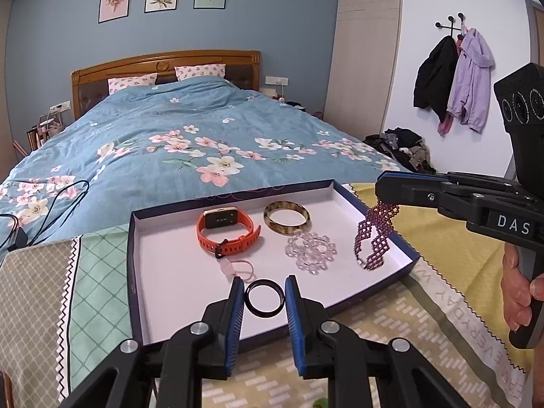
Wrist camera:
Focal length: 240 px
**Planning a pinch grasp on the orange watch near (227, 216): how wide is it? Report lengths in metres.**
~0.068 metres

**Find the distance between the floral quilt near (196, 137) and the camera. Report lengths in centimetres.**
~75.5 centimetres

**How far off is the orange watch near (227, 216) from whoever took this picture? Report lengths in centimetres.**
~28.1 centimetres

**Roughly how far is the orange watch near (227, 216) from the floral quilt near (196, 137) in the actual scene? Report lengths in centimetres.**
~58.9 centimetres

